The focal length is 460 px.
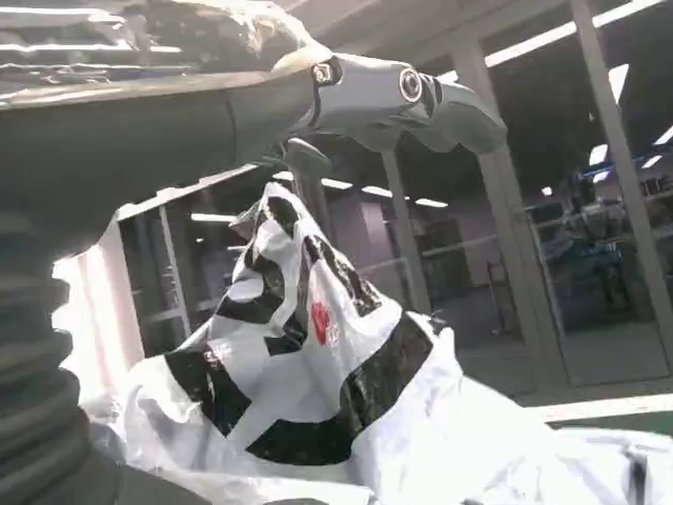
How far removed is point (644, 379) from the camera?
8.346 feet

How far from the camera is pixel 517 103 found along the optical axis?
9.379 feet

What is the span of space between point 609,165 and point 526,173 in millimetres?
480

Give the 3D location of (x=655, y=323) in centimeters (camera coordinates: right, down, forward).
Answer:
(187.8, 41.9, 253.5)

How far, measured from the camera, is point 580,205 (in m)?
2.72

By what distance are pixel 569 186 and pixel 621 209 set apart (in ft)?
1.09

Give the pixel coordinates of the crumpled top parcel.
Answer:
(305, 357)

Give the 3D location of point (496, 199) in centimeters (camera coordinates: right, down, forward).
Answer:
(105.1, -34.7, 292.1)

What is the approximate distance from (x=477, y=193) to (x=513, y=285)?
0.65 m

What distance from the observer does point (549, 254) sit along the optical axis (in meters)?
2.81

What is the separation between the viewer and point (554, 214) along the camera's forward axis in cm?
278.6

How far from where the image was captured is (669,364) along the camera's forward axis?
249.5 centimetres

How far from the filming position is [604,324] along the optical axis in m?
2.67

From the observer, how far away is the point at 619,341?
2.62m

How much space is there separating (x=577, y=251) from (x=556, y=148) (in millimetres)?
659
